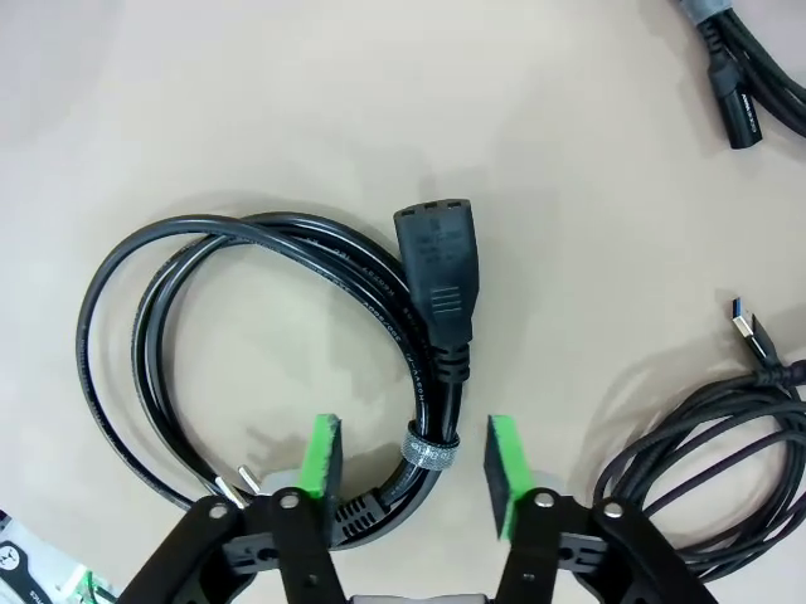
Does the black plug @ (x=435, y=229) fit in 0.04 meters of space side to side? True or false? True.
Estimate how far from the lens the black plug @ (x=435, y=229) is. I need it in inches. 5.1
